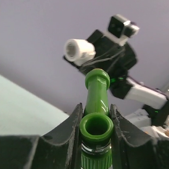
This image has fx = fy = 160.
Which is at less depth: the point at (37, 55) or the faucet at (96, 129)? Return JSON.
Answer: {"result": "faucet at (96, 129)"}
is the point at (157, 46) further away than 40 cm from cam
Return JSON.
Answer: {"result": true}
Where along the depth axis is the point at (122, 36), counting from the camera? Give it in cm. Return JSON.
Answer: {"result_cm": 36.9}
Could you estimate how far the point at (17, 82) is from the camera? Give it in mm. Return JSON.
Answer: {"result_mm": 892}
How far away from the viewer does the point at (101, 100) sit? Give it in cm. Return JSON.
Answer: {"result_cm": 13.5}
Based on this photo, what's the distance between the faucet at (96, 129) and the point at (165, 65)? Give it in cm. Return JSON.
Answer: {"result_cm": 83.1}
